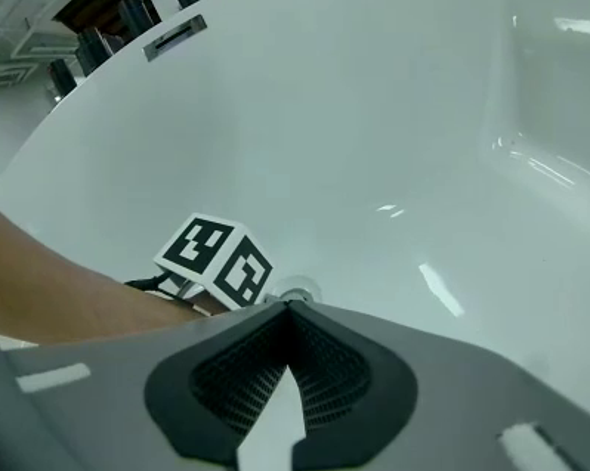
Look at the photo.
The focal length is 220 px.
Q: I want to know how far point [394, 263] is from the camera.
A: 42 cm
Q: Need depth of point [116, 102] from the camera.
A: 27 cm
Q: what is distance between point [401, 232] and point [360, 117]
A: 23 cm
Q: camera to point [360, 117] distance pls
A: 34 cm
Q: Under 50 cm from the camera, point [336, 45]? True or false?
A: true
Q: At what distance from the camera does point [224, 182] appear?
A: 38 cm
